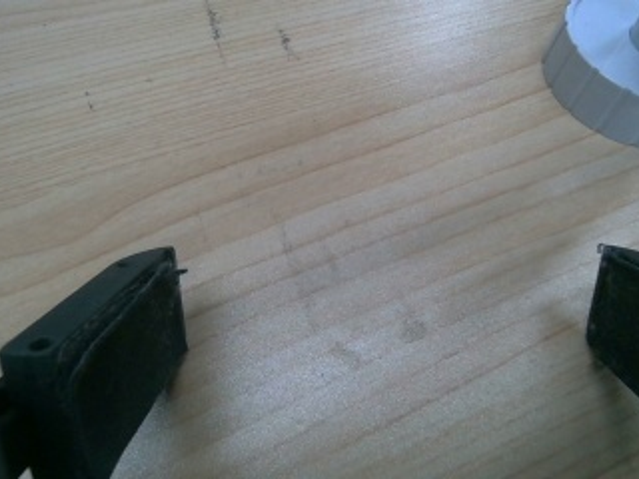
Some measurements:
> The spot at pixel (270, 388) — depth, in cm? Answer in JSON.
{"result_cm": 9.3}
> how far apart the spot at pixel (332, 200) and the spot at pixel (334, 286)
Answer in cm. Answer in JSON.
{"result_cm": 2.4}
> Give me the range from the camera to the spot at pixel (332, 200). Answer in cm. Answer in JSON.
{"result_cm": 11.3}
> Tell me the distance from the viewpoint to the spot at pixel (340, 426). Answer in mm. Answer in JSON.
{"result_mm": 89}
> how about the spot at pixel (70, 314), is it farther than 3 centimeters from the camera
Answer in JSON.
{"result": true}
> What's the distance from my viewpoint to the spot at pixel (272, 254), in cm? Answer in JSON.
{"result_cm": 10.7}
